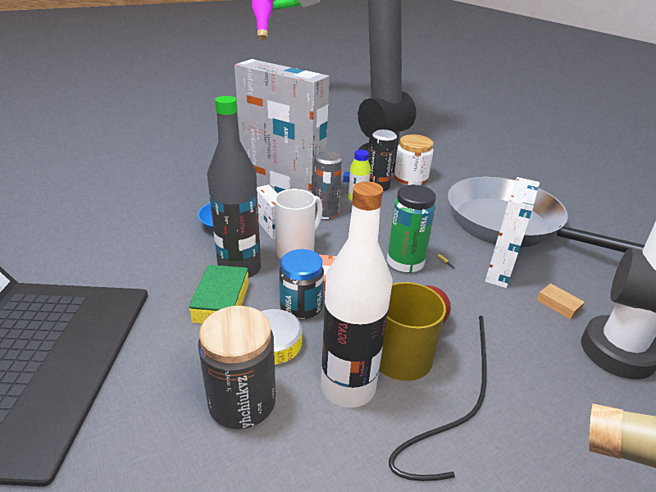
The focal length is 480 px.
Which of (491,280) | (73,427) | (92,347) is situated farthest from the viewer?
(491,280)

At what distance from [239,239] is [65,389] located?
0.319 m

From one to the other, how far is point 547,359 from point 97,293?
699 mm

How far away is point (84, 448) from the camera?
1.833ft

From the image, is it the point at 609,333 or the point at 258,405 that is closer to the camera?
the point at 258,405

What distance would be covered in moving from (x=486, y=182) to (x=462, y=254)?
261 millimetres

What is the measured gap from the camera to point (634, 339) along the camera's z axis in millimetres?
661

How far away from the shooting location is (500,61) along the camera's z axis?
216.1 centimetres

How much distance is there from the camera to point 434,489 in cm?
53.6

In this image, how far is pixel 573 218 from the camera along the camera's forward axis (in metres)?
1.041

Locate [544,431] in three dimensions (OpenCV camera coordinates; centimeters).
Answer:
(27.3, 23.5, 60.3)

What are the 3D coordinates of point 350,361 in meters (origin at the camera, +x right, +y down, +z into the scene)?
(0.027, 0.138, 0.569)

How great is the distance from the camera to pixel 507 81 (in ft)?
6.241

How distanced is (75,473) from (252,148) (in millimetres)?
673

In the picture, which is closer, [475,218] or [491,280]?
[491,280]

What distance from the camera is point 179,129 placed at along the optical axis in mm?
1358

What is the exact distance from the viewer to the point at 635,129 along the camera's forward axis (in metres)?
1.510
